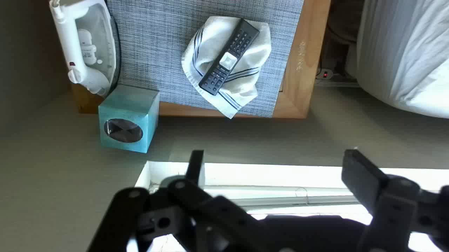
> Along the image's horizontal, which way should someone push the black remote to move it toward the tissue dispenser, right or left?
left
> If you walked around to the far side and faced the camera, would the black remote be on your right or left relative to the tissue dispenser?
left
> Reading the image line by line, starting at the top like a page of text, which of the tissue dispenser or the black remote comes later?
the tissue dispenser
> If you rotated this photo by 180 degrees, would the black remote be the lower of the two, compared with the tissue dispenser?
yes
